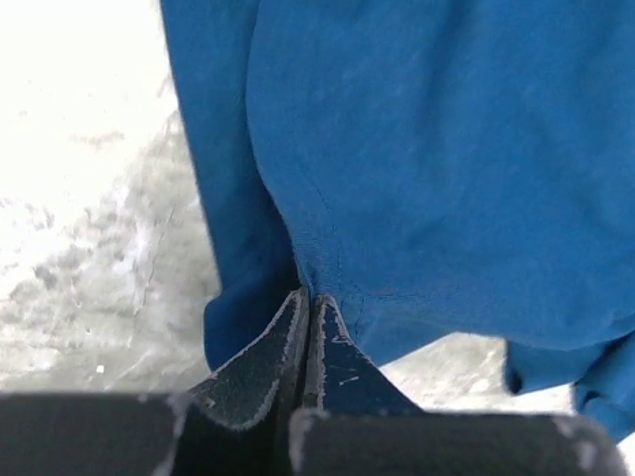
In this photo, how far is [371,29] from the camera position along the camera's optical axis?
8.14 inches

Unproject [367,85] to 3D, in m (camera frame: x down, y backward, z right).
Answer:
(-0.060, -0.210, 0.020)

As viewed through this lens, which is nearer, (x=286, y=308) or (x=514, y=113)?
(x=286, y=308)

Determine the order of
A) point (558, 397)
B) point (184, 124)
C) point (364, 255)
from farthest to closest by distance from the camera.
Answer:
point (558, 397)
point (364, 255)
point (184, 124)

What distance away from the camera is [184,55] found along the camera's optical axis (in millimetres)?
186

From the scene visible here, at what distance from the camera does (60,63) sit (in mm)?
174

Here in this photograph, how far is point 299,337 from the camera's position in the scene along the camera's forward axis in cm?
10.9

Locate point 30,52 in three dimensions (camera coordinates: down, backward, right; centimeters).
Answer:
(-5.8, -16.9, -9.0)

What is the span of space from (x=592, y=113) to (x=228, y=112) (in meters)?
0.170

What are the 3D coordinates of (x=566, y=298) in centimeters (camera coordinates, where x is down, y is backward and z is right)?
(3.1, -26.6, 12.7)

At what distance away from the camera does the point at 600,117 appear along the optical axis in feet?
0.810

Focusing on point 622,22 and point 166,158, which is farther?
point 622,22

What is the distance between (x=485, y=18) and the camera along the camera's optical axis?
21.5 centimetres

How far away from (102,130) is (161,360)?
87 mm

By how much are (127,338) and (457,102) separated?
16.0cm

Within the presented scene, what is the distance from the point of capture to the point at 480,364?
276 mm

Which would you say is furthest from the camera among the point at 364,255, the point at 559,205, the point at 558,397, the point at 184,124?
the point at 558,397

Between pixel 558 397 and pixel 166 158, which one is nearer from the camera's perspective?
pixel 166 158

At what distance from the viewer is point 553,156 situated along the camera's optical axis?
24.6 centimetres

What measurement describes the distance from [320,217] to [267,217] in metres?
0.021

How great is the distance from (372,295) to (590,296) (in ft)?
0.423

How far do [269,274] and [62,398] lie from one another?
17.7 cm

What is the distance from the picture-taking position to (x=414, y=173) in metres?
0.222
